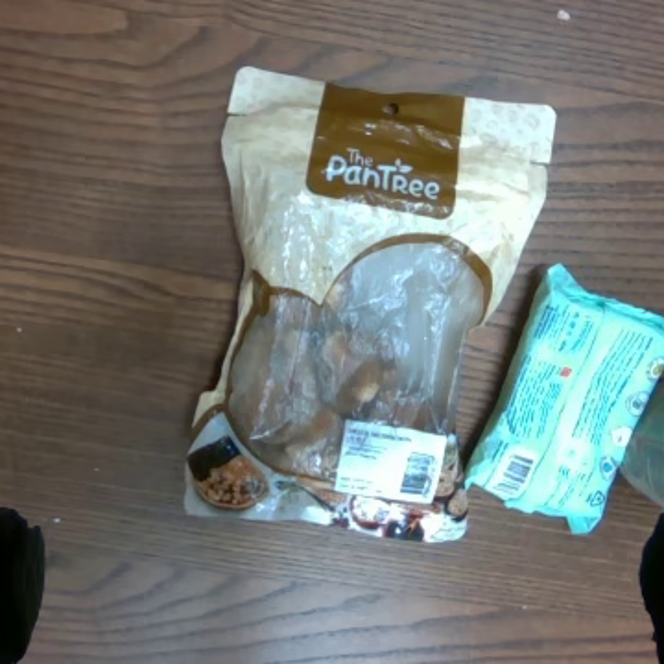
Given a maximum jaw aperture of 10 cm, is the white barcode label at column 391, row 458 too wide to be grasped between the jaws? Return a boolean. Answer: False
Take the snack pouch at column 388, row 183 as the reference point: in the frame, is the white barcode label up or down from it? Answer: down
